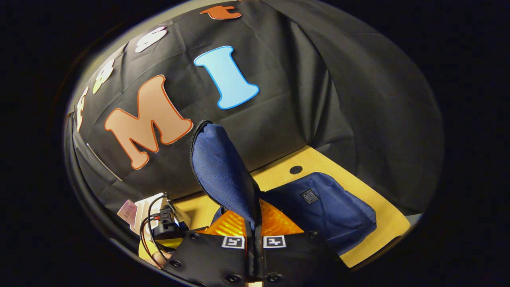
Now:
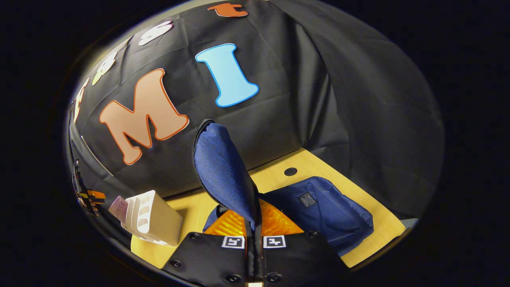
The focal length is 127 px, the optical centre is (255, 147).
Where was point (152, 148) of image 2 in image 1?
[159, 152]
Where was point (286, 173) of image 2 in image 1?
[291, 171]
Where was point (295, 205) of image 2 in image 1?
[298, 202]
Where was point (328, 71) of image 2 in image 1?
[328, 68]
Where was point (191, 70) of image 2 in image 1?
[191, 75]
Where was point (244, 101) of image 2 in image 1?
[246, 102]
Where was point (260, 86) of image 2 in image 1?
[260, 87]
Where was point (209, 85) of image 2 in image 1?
[210, 88]
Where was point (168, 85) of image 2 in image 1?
[170, 91]
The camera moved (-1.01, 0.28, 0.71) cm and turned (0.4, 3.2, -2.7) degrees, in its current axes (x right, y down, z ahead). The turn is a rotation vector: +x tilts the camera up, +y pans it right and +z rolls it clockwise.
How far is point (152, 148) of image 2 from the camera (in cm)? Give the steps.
In image 1: (159, 152)
Lens distortion: too large to triangulate
Estimated depth ≈ 35.3 cm
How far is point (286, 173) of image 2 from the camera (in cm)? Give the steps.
In image 1: (291, 171)
Lens distortion: small
Without the rotation = (291, 171) rotated by (-0.4, -3.2, 2.7) degrees = (282, 173)
Shift in x = 282 - 286 = -4 px, too small to triangulate
Estimated depth ≈ 49.4 cm
